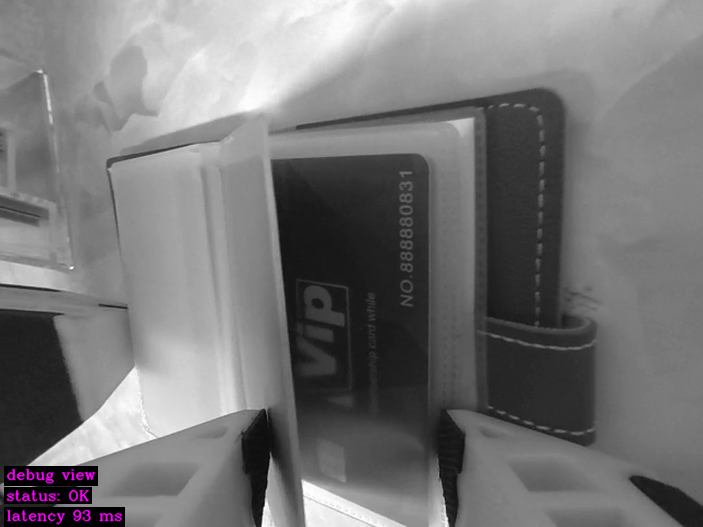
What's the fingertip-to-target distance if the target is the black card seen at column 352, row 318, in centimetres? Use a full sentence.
Measured at the fingertips, my distance to the black card seen at column 352, row 318 is 2.4 centimeters.
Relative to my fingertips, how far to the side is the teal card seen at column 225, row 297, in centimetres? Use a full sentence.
The left/right gap between the gripper fingers and the teal card seen at column 225, row 297 measures 3.5 centimeters left.
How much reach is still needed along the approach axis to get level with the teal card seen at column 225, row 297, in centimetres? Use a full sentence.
Counting only the direction the gripper points, the teal card seen at column 225, row 297 is ahead of the jaw tips by 3.5 centimeters.
